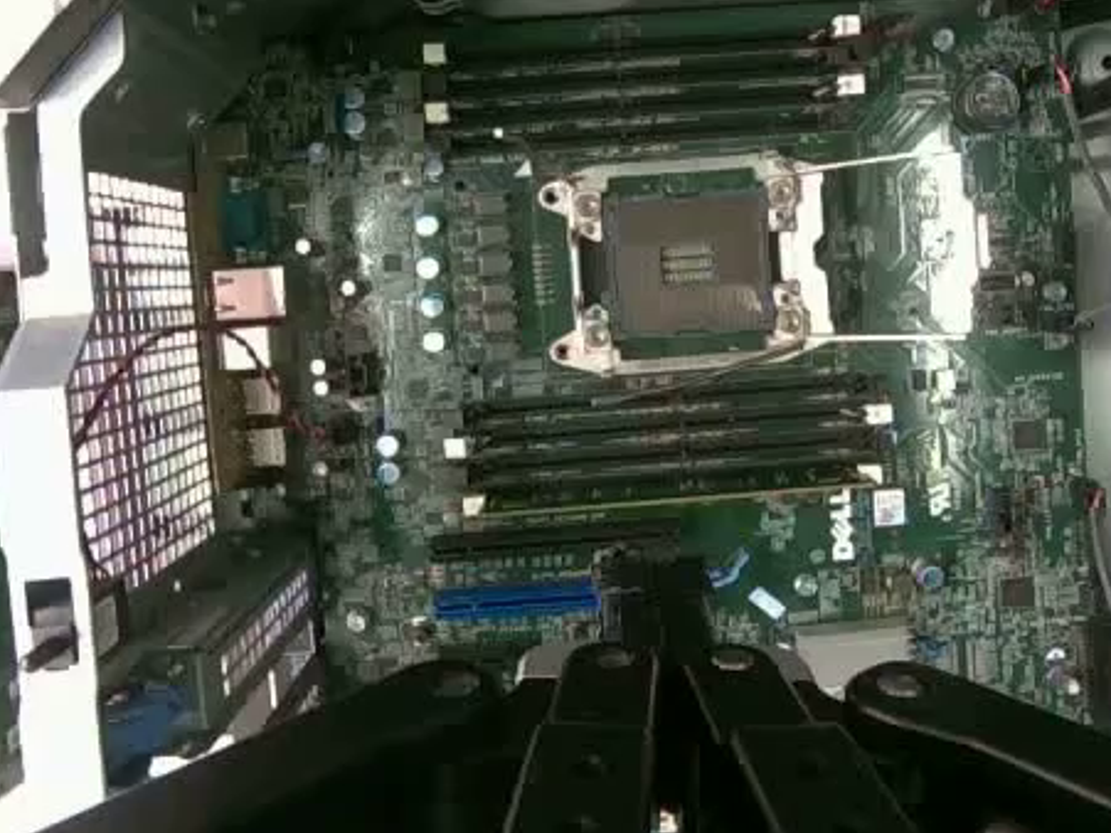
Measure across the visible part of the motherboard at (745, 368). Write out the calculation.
True span ≈ 30.5 cm
Opposite edges: (213, 389), (1077, 356)
Span in pixels = √((1077 - 213)² + (389 - 356)²) = 865 px
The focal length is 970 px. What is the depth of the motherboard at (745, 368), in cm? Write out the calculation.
Depth = focal length × true span / span in pixels = 970 × 30.5 / 865 = 34.2 cm
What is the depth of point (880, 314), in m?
0.352
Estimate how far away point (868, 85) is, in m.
0.349
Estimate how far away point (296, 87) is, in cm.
34.6
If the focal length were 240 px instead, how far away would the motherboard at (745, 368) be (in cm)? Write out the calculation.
Depth = focal length × true span / span in pixels = 240 × 30.5 / 865 = 8.5 cm
